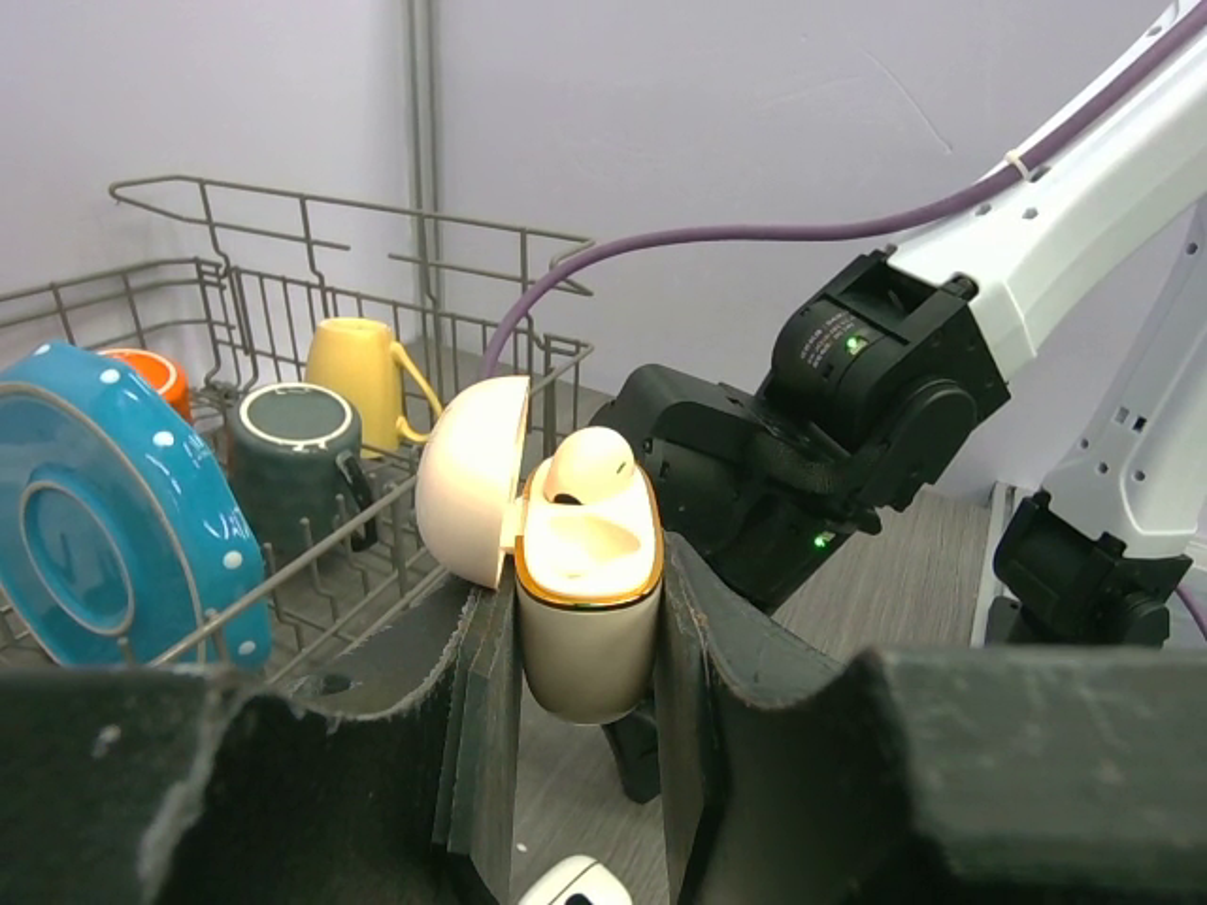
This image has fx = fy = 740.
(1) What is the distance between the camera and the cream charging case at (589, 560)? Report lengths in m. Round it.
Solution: 0.11
